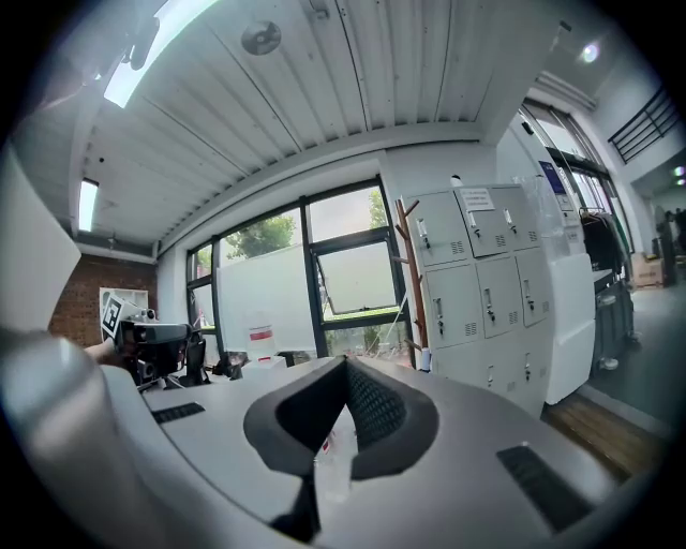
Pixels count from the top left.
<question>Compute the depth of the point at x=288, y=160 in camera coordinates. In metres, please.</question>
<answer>Around 1.614 m</answer>
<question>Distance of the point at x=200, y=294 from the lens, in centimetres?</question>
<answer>Around 243.9 cm</answer>
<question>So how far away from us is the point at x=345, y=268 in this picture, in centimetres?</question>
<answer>Around 188.1 cm</answer>
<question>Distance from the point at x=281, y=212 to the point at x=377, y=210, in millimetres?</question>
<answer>Around 1300 mm</answer>
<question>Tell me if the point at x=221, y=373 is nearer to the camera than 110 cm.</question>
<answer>No</answer>
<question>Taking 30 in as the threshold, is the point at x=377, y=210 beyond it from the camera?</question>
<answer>Yes</answer>
